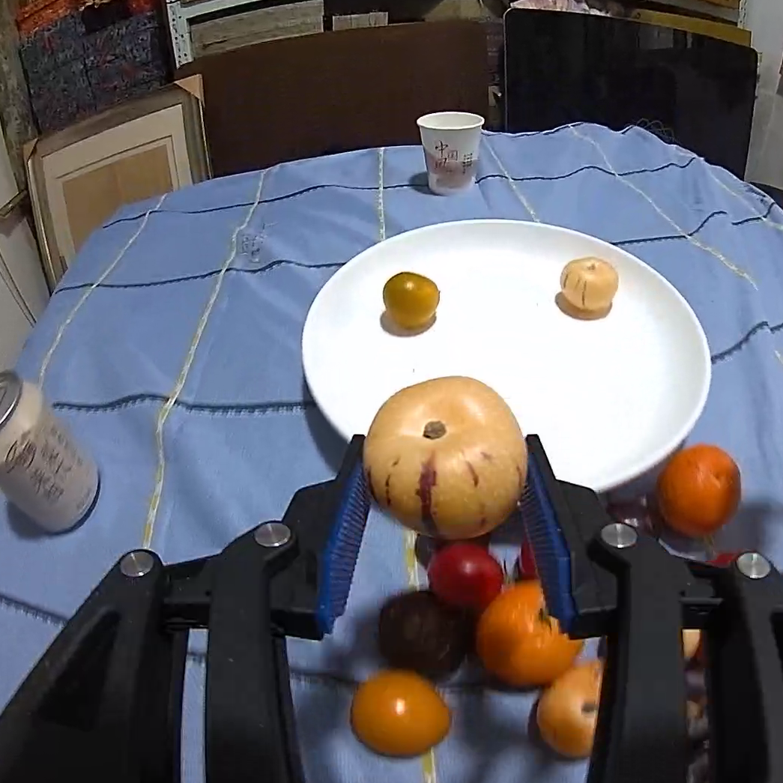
Compare the pale peach-coloured fruit at pixel (x=589, y=288) and the paper cup. Which is longer in real life?
Answer:
the paper cup
To be at the paper cup, must the white plate at pixel (x=660, y=359) go farther from the camera or closer to it?
Answer:
farther
relative to the small yellow-green fruit at pixel (x=410, y=299), is the pale peach-coloured fruit at pixel (x=589, y=288) left or right in the picture?
Answer:
right
In the photo, is the pale peach-coloured fruit at pixel (x=589, y=288) right or left of the paper cup?
Answer:
right
Looking at the picture, would you say the small yellow-green fruit at pixel (x=410, y=299) is left or right of the white plate at pixel (x=660, y=359)?
Answer:
left
Toward the pale peach-coloured fruit at pixel (x=589, y=288): does the paper cup go closer to the camera or farther from the camera?
Answer:
closer
